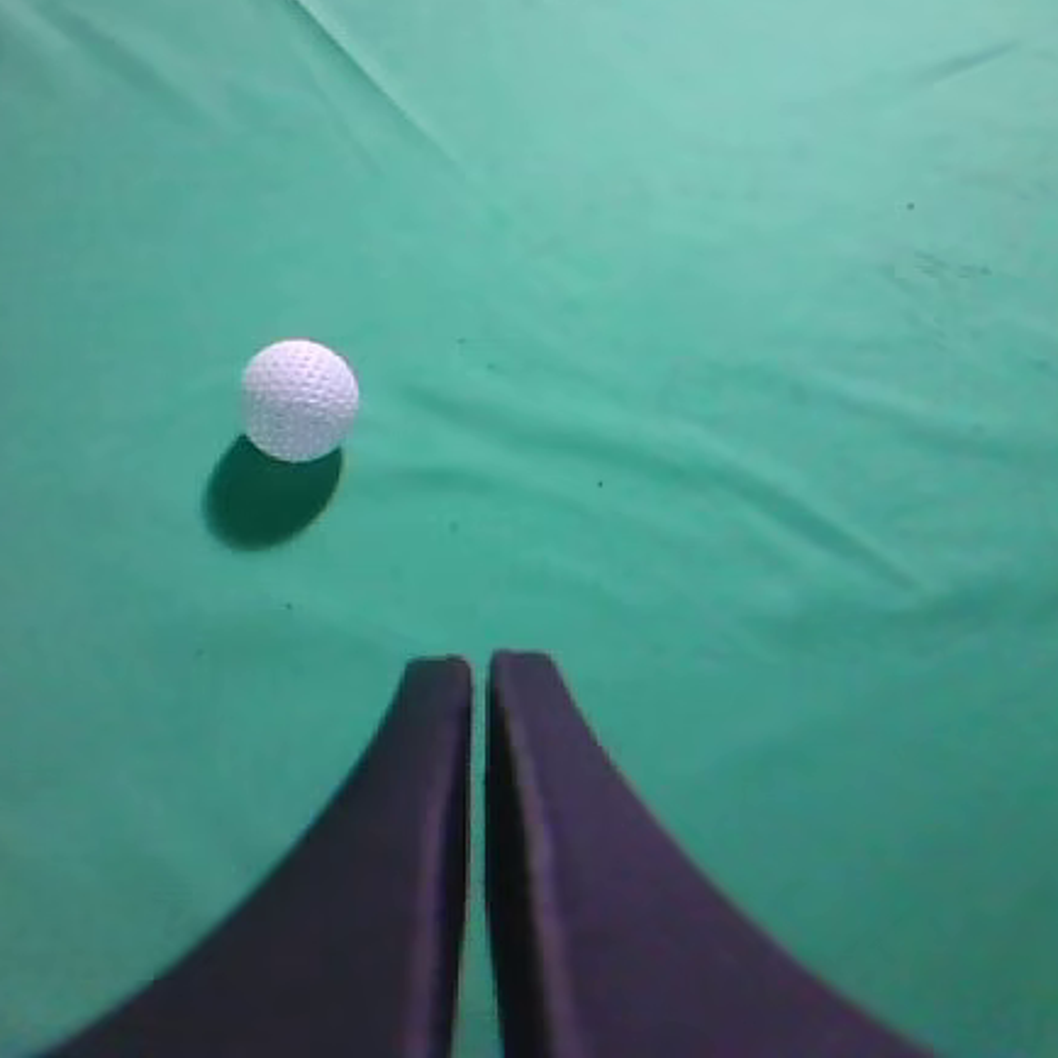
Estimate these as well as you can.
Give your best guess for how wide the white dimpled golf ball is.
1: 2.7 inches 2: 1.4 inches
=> 2: 1.4 inches
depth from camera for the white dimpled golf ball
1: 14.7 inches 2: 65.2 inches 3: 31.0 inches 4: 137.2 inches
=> 1: 14.7 inches
